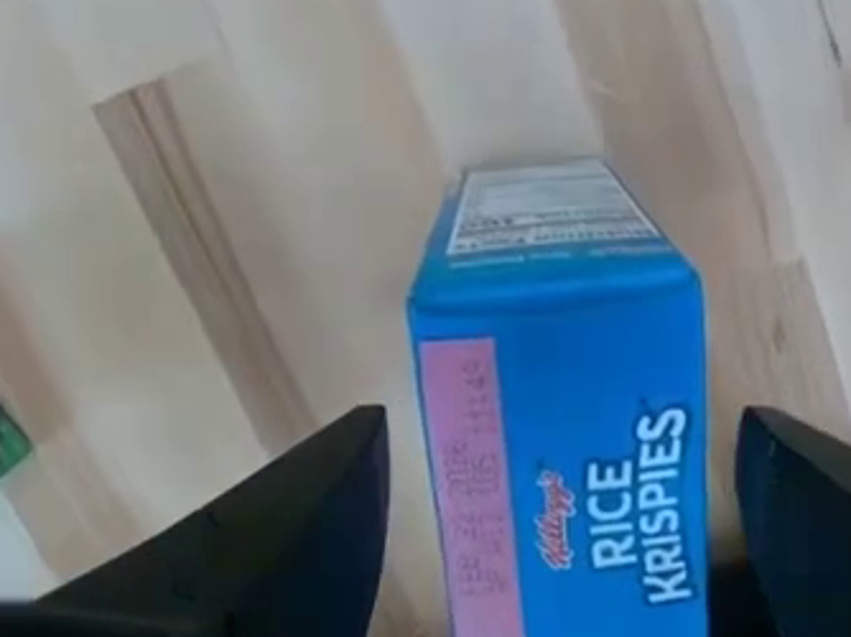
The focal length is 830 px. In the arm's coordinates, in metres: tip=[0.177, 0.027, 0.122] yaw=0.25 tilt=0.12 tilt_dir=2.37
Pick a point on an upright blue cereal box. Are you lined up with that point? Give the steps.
Upright blue cereal box: pixel (556, 452)
Going straight down, the gripper lands at: (568, 407)
Gap right in the image ≈ -0.001 m
Gap up in the image ≈ -0.007 m
Image right, in the arm's axes = (cos(yaw), sin(yaw)) = (cos(0.25), sin(0.25)) = (0.969, 0.247)
Image up, in the arm's axes = (-sin(yaw), cos(yaw)) = (-0.247, 0.969)
Move = gap right * image right + gap up * image up = -0.001 * (0.969, 0.247) + (-0.007) * (-0.247, 0.969) = (0.001, -0.007) m
Target = tip + move = (0.177, 0.027) + (0.001, -0.007) = (0.178, 0.020) m
Distance to move = sqrt(0.001^2 + (-0.007)^2) = 0.007 m
Lined up (within 0.02 m)? 0.007 < 0.02, so yes
